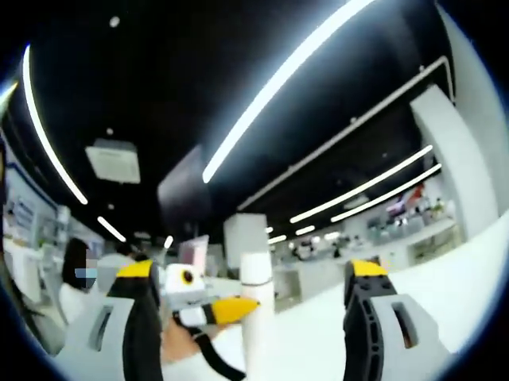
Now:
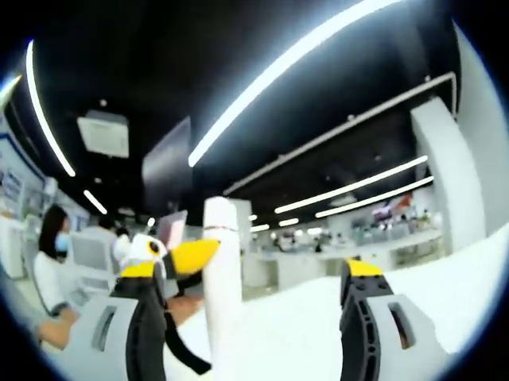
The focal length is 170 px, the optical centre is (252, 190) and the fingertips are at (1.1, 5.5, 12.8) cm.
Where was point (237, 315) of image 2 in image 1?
[268, 332]
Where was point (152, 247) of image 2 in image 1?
[186, 276]
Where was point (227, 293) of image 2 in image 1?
[260, 317]
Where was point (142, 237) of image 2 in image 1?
[173, 267]
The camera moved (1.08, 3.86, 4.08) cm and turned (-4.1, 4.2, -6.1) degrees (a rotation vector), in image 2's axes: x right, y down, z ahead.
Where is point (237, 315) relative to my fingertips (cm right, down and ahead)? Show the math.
In image 1: (268, 332)
Lens distortion: too large to triangulate
Estimated depth ≈ 13.8 cm
Right of the camera ≈ -1.5 cm
Down from the camera ≈ 12.8 cm
Offset = (right, down, depth) − fingertips = (-1.5, 12.8, 13.8) − (1.1, 5.5, 12.8) = (-2.6, 7.3, 1.0) cm
Between the fingers? no
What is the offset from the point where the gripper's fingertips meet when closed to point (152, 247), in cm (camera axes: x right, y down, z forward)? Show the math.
In image 1: (186, 276)
Lens distortion: too large to triangulate
Estimated depth ≈ 21.9 cm
Right of the camera ≈ -15.5 cm
Down from the camera ≈ 8.9 cm
Offset = (right, down, depth) − fingertips = (-15.5, 8.9, 21.9) − (1.1, 5.5, 12.8) = (-16.6, 3.4, 9.1) cm
Between the fingers? no
